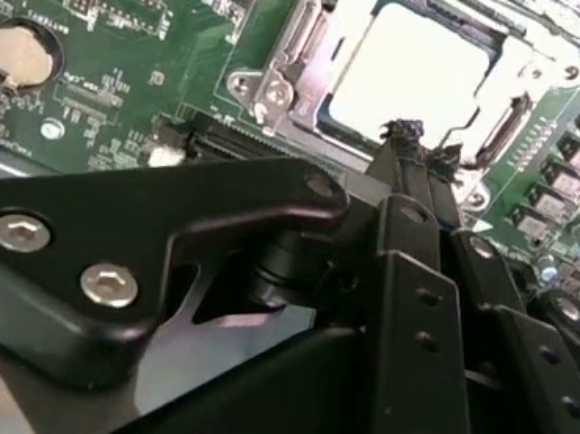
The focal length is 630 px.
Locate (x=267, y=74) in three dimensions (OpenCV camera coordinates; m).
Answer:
(-0.007, -0.046, 0.202)

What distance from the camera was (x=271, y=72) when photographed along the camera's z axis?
0.201 meters

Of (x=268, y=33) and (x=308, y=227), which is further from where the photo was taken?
(x=268, y=33)

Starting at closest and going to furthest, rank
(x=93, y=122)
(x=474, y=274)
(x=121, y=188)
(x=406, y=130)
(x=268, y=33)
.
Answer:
(x=121, y=188)
(x=474, y=274)
(x=406, y=130)
(x=268, y=33)
(x=93, y=122)

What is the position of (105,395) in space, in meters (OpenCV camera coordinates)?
(-0.021, 0.020, 0.074)

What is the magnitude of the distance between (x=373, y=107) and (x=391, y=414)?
0.147 meters

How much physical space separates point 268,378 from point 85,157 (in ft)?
0.581

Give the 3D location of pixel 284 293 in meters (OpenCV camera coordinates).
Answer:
(-0.001, 0.013, 0.109)

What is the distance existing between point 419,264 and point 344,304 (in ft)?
0.048

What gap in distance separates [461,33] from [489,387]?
0.132 m

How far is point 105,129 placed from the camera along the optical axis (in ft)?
0.739

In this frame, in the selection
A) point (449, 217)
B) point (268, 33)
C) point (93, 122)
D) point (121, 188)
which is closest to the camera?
point (121, 188)

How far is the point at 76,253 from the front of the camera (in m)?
0.076

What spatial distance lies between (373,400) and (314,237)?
0.144 feet

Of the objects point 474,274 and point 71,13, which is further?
point 71,13

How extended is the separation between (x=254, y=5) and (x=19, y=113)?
3.64 inches

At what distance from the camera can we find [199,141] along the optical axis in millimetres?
215

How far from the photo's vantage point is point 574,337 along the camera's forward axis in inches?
4.14

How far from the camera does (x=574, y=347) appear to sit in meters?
0.104

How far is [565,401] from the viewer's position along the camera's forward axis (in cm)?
8.1

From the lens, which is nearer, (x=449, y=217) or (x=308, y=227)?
(x=308, y=227)

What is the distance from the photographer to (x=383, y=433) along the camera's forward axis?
0.064 m

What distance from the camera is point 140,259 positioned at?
0.079 m
